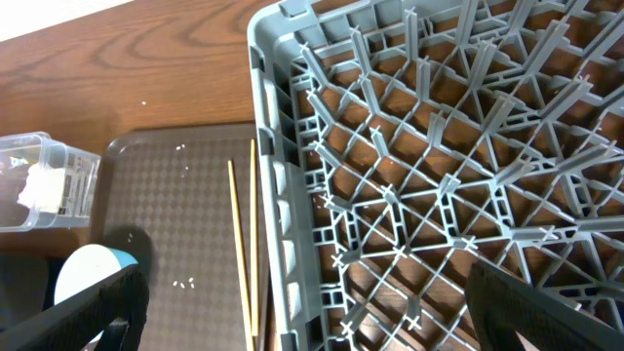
how far do I still have to push forward to be even with the grey rack at <566, 151>
about 21.1cm
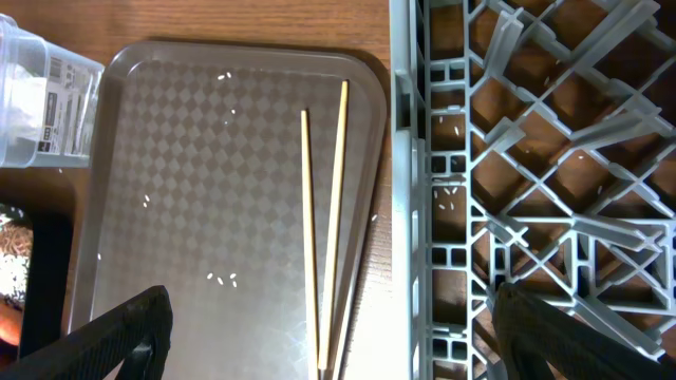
how far do I still have to push forward to be even with the wooden chopstick at <339, 157>
about 19.6cm
